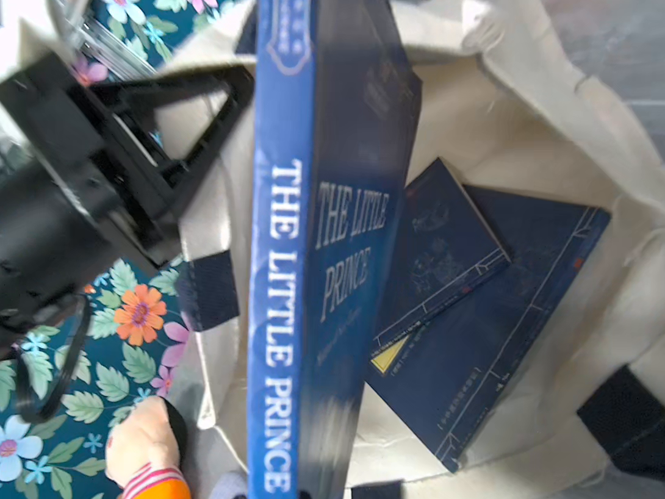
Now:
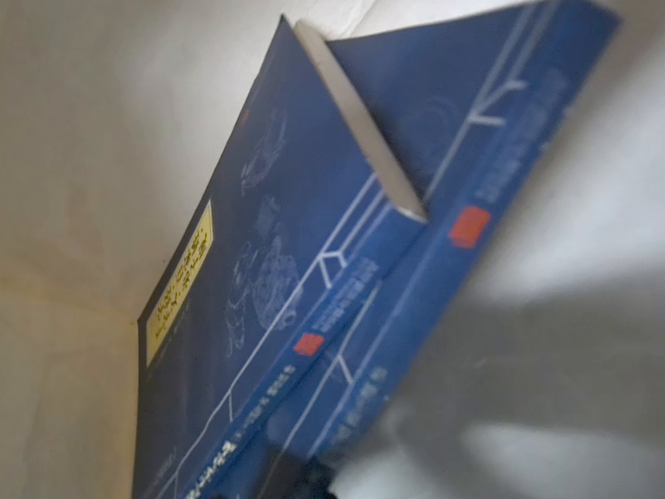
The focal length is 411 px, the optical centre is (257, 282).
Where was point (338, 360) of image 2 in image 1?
[481, 297]
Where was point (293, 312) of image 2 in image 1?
[462, 280]
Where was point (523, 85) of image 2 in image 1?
[560, 227]
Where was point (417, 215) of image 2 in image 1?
[521, 255]
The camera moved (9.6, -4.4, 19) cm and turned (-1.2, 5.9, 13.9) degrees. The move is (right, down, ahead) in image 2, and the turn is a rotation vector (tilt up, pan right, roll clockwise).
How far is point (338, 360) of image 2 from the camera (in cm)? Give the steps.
In image 1: (481, 297)
Lens distortion: small
Corrected for the turn = (481, 297) rotated by (1.2, -5.9, -13.9) degrees = (426, 241)
Disparity in y = 241 − 360 = -119 px
Pixels from centre = 241 − 282 = -41 px
Depth = (focal length × move down − pixels from centre × move ahead) / disparity = (411 × (-4.4) − (-41) × 19) / (-119) = (-1808.4 − (-779)) / (-119) = -1029.4 / (-119) = 8.7 cm
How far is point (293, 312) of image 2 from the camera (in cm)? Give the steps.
In image 1: (462, 280)
Lens distortion: small
Corrected for the turn = (462, 280) rotated by (1.2, -5.9, -13.9) degrees = (405, 230)
Disparity in x = 405 − 293 = 112 px
Pixels from centre = 405 − 257 = 148 px
Depth = (focal length × move right − pixels from centre × move ahead) / disparity = (411 × 9.6 − 148 × 19) / 112 = (3945.6 − 2812) / 112 = 1133.6 / 112 = 10.1 cm
